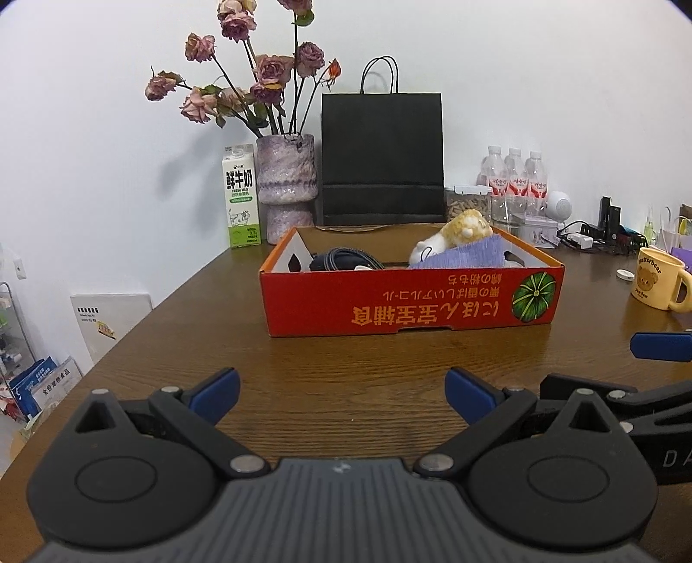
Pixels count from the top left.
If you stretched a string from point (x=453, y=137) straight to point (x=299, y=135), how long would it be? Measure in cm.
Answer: Approx. 37.8 cm
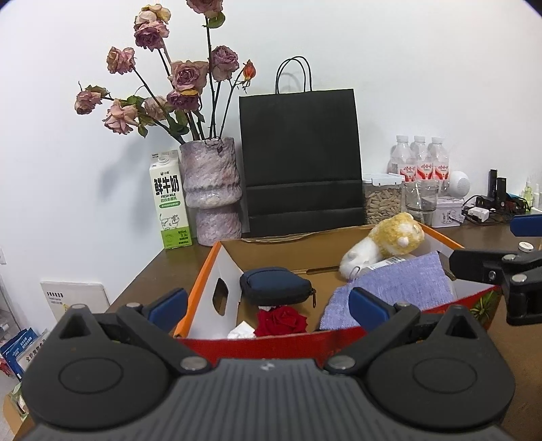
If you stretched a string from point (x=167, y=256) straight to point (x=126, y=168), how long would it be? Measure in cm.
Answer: Approx. 31.6 cm
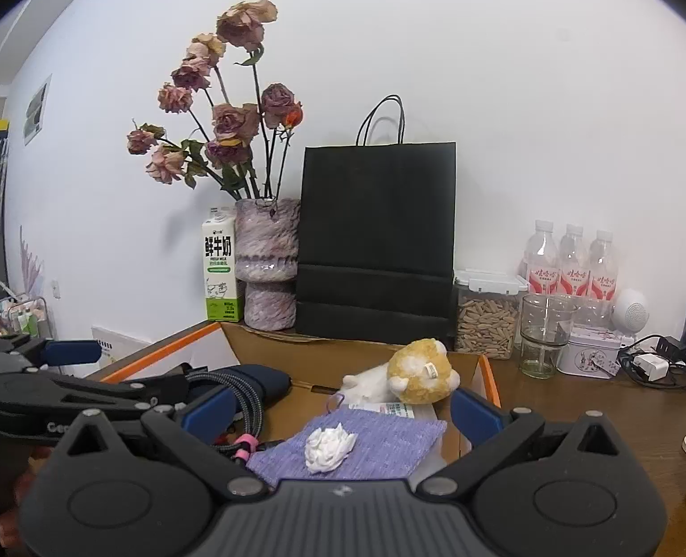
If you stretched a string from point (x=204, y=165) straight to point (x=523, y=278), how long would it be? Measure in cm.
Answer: Approx. 59.8 cm
